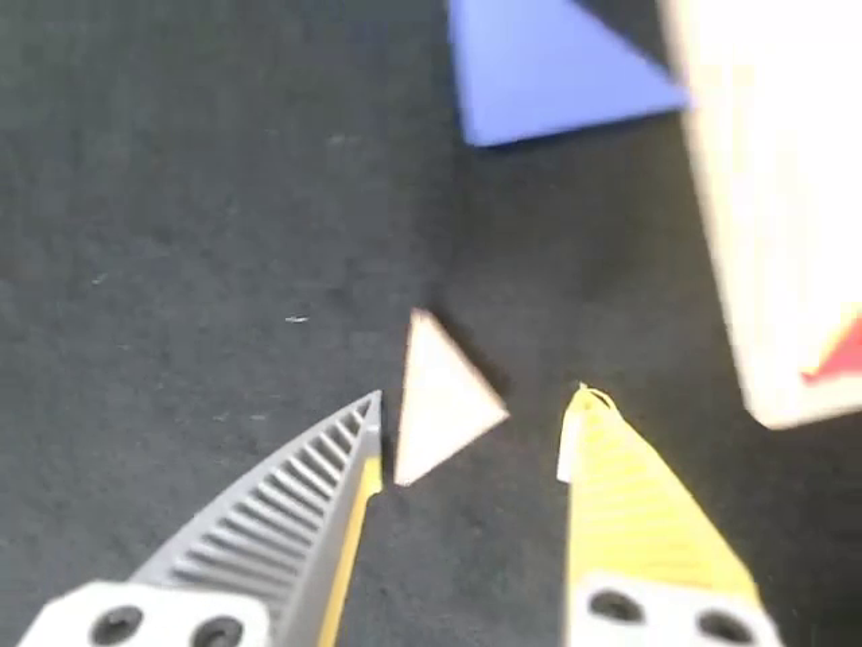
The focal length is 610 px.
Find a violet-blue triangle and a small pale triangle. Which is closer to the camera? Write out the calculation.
Violet-blue triangle: pixel (546, 69), depth: about 13.1 cm
Small pale triangle: pixel (438, 409), depth: about 16.1 cm
Compare the depths: 13.1 < 16.1
Closer to the camera: violet-blue triangle
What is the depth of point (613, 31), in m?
0.130
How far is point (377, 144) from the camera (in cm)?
14.3
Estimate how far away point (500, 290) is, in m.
0.151
